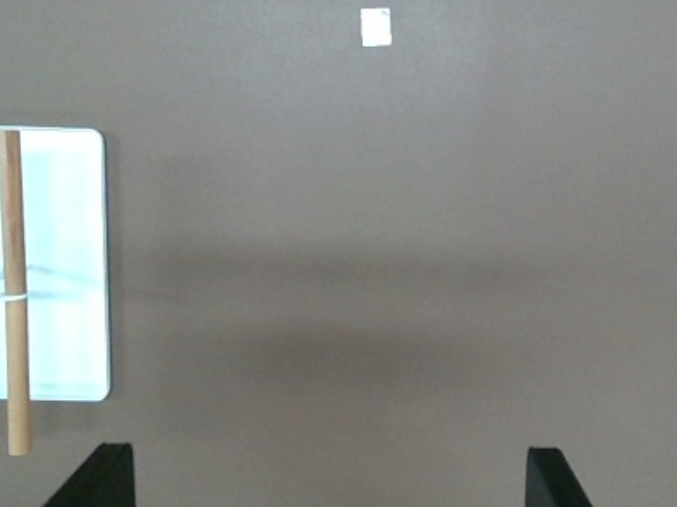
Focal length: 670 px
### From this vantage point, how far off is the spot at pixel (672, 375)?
23.5 in

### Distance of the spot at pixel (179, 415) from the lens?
24.2 in

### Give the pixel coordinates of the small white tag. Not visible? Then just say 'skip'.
(377, 24)

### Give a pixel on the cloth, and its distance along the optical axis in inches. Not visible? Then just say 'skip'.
skip

